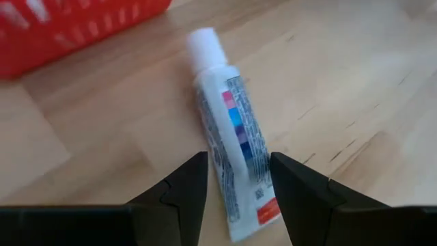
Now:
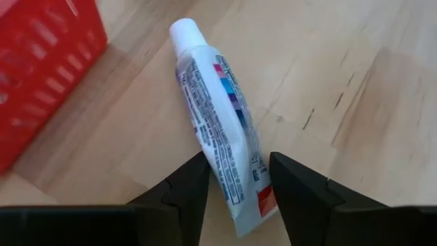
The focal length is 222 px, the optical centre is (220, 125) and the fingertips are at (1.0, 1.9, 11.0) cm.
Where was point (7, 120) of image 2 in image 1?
[49, 33]
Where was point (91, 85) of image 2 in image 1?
[132, 38]
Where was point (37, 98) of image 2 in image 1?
[86, 25]
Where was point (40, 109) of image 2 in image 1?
[82, 36]
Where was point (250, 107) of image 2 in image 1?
[262, 132]
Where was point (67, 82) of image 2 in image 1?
[118, 24]
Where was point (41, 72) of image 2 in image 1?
[106, 4]
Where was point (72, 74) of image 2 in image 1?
[125, 18]
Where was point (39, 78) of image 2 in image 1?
[101, 8]
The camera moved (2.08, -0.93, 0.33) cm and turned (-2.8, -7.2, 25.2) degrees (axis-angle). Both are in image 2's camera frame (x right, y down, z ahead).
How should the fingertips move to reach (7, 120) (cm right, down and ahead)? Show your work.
Same point in image 1: (49, 33)
Lens distortion: small
Without the rotation = (49, 33) rotated by (2.8, 7.2, -25.2) degrees = (65, 100)
Shift in x = 65 - 7 = 58 px
Pixels from centre = 65 - 220 = -155 px
Depth = (focal length * move right - pixels from centre * move ahead) / shift = (222 * 2.08 - (-155) * 0.33) / 58 = (461.76 - (-51.15)) / 58 = 512.91 / 58 = 8.8 cm
Right of the camera = (x - centre x) * depth / focal length = (7 - 220) * 8.8 / 222 = -8.4 cm
Down from the camera = (y - centre y) * depth / focal length = (120 - 125) * 8.8 / 222 = -0.2 cm
From the fingertips = (right, down, depth) - fingertips = (-8.4, -0.2, 8.8) - (1.0, 1.9, 11.0) = (-9.4, -2.1, -2.2) cm
Between the fingers? no
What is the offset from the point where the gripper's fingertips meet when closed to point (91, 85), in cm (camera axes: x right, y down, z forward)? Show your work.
Same point in image 1: (132, 38)
Lens distortion: small
Without the rotation = (132, 38) rotated by (2.8, 7.2, -25.2) degrees = (132, 69)
Shift in x = 132 - 91 = 41 px
Pixels from centre = 132 - 220 = -88 px
Depth = (focal length * move right - pixels from centre * move ahead) / shift = (222 * 2.08 - (-88) * 0.33) / 41 = (461.76 - (-29.04)) / 41 = 490.8 / 41 = 12.0 cm
Right of the camera = (x - centre x) * depth / focal length = (91 - 220) * 12.0 / 222 = -7.0 cm
Down from the camera = (y - centre y) * depth / focal length = (85 - 125) * 12.0 / 222 = -2.2 cm
From the fingertips = (right, down, depth) - fingertips = (-7.0, -2.2, 12.0) - (1.0, 1.9, 11.0) = (-8.0, -4.1, 1.0) cm
Between the fingers? no
